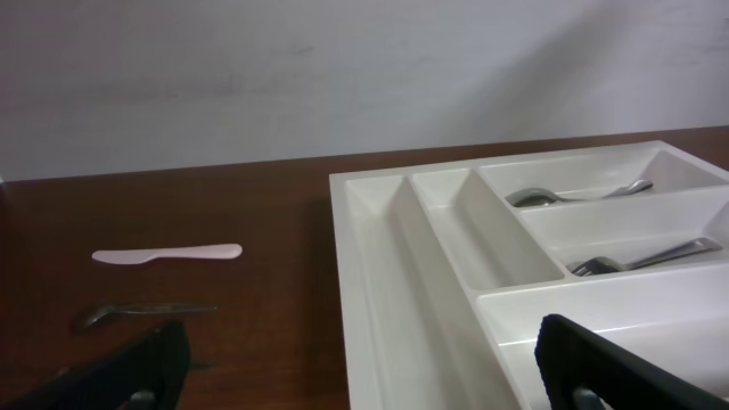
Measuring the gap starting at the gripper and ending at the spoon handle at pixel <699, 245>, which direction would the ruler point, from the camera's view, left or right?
right

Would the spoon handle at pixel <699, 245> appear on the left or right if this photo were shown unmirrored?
right

